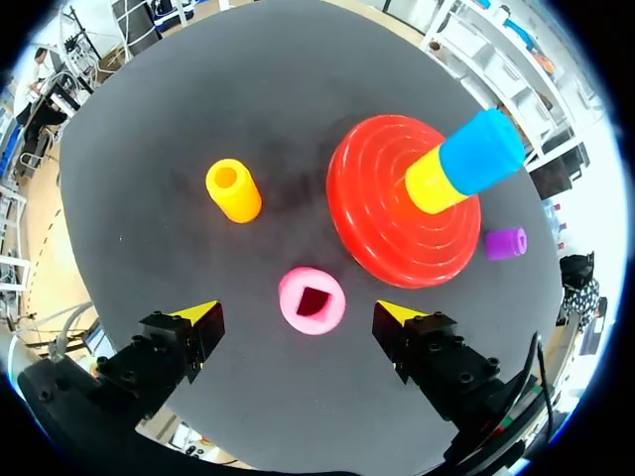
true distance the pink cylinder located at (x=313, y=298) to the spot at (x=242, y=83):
23.6 centimetres.
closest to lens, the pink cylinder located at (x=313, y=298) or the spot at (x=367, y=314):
The pink cylinder located at (x=313, y=298).
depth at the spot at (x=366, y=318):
15.7 centimetres.
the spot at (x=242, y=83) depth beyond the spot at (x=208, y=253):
3.4 centimetres.
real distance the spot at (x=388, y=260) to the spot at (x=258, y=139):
15.3 centimetres.
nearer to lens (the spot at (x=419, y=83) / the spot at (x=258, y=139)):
The spot at (x=258, y=139).
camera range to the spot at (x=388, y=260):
14.5 centimetres.
